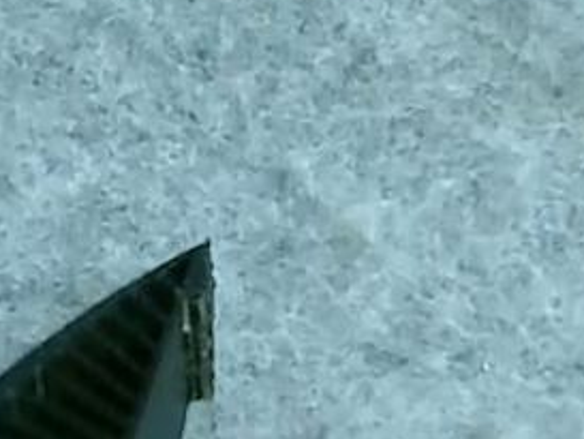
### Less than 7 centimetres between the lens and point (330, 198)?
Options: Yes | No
No

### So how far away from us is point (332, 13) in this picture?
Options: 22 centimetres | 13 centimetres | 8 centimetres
13 centimetres

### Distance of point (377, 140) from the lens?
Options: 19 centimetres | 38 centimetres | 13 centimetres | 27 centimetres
13 centimetres

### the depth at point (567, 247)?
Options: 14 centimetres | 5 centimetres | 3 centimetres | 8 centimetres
14 centimetres

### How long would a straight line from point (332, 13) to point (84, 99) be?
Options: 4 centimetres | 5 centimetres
4 centimetres

